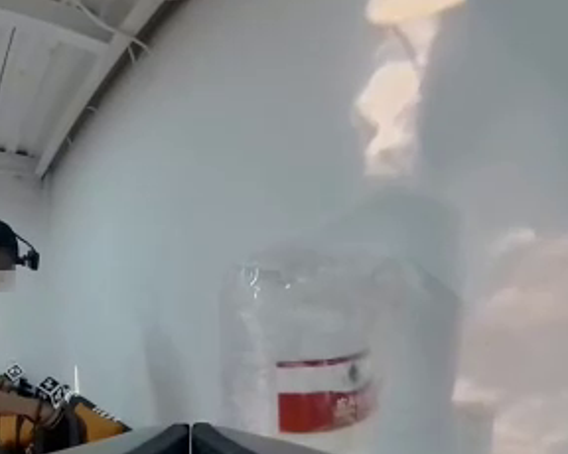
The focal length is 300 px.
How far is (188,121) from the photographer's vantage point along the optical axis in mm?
1143

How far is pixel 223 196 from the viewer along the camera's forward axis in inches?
37.83

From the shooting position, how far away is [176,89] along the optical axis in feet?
4.030

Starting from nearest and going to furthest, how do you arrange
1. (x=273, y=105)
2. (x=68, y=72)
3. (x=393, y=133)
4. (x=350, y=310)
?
1. (x=350, y=310)
2. (x=393, y=133)
3. (x=273, y=105)
4. (x=68, y=72)

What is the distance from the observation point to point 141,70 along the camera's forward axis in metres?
1.489

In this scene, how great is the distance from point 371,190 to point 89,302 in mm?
1663

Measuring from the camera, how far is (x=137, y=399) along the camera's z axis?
3.551ft

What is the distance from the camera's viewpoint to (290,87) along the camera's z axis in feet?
2.838

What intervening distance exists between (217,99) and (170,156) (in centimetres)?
31.1

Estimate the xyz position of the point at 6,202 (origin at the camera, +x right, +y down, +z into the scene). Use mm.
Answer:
(-2587, -369, 2092)

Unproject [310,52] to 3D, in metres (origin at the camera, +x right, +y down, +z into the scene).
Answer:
(0.093, -0.495, 0.841)

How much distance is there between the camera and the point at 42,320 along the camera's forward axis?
203.0cm

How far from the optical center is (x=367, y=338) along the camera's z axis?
410 mm

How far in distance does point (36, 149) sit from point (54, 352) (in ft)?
6.611

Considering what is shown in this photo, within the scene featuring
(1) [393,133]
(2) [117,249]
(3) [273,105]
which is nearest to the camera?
(1) [393,133]

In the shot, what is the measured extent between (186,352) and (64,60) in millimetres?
2000

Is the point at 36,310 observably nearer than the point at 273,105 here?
No

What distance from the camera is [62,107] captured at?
6.321 ft

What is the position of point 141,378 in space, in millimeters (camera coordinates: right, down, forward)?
(-606, 660, 1085)

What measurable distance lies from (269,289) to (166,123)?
3.611ft

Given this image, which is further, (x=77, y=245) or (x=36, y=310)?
(x=36, y=310)

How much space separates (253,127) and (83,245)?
57.17 inches

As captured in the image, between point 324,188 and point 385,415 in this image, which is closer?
point 385,415
